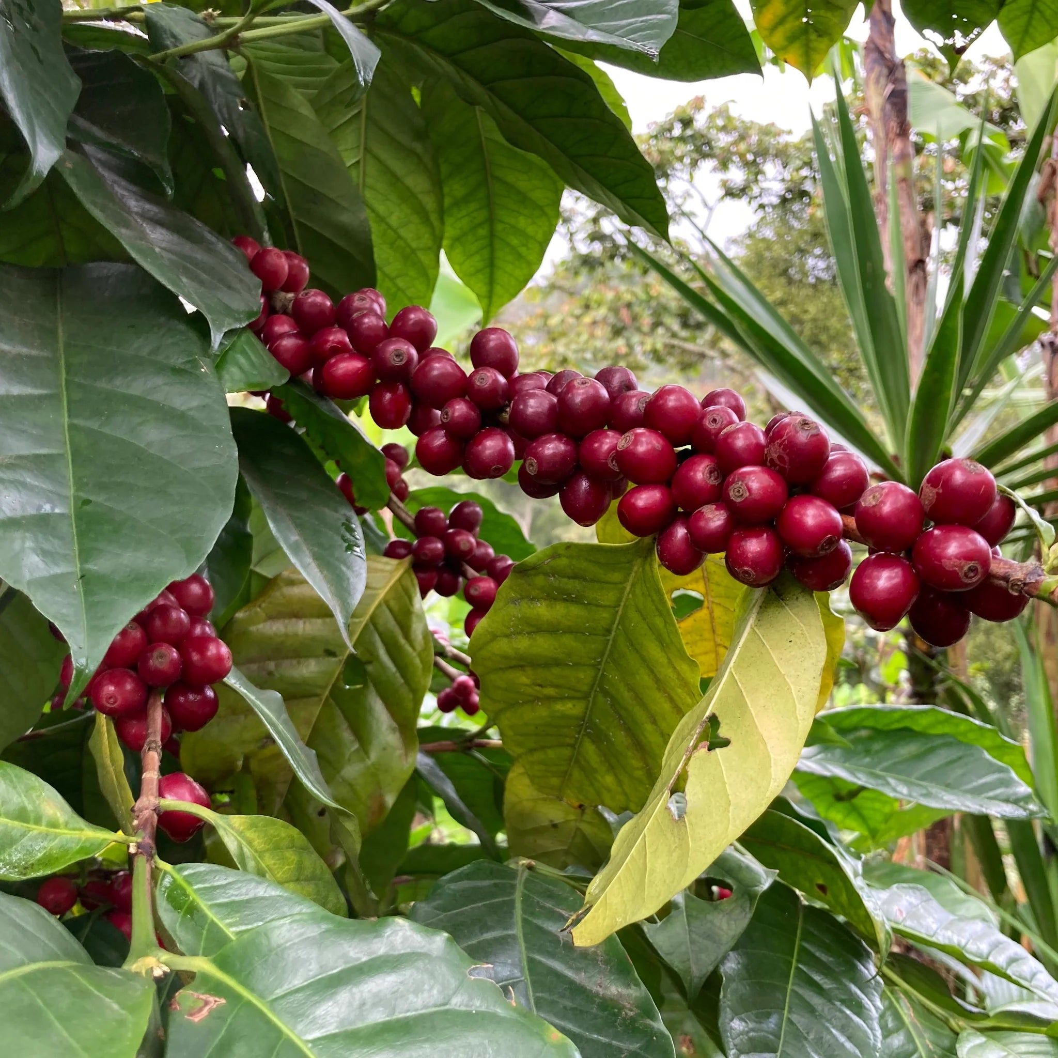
camera distance: point (26, 20) less than the red coffee cherry at (951, 558)?
Answer: No.
i need the depth for the green leaf at (724, 775)
In cm, please.
Answer: 26.6
What is the direct line distance between the green leaf at (724, 775) and point (1, 64), in cm?
Answer: 20.2
